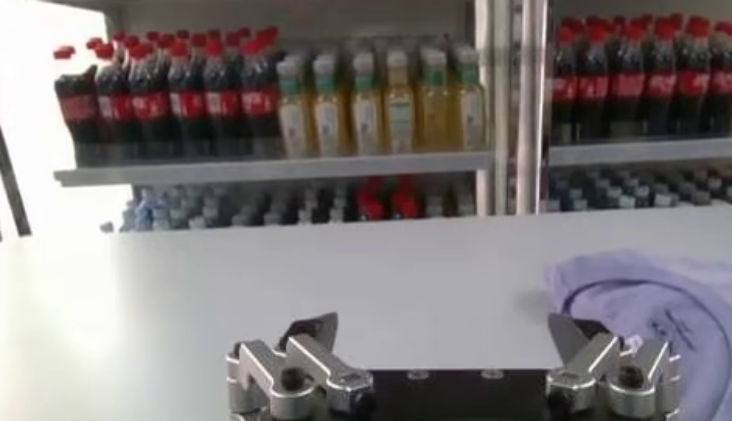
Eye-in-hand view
The depth at point (x=36, y=103) is 169.0 centimetres.
Along the camera's viewing axis, point (x=442, y=93) is 102.6 centimetres out.
In the real scene, point (x=678, y=38) and point (x=442, y=93) are separated by 51.8 centimetres, point to point.
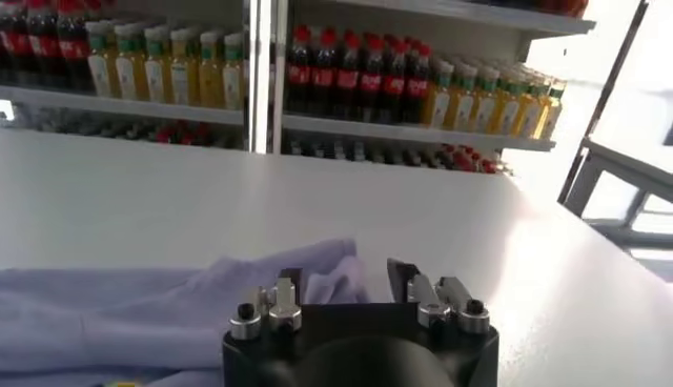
The depth at point (x=46, y=321) is 22.0 centimetres.
Along the camera's viewing axis, point (x=577, y=257) is 38.1 centimetres out.
In the real scene, point (x=103, y=130) and point (x=577, y=257) are separated by 135.5 centimetres, point to point.
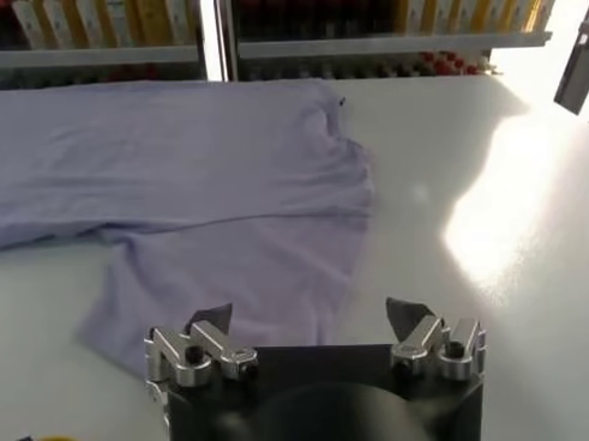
The depth at point (x=92, y=269) is 29.4 centimetres.
Along the camera's viewing axis, point (x=559, y=26) is 111.2 centimetres out.
In the real scene, point (x=559, y=26) and point (x=29, y=80) are separated by 160.0 centimetres, point to point.
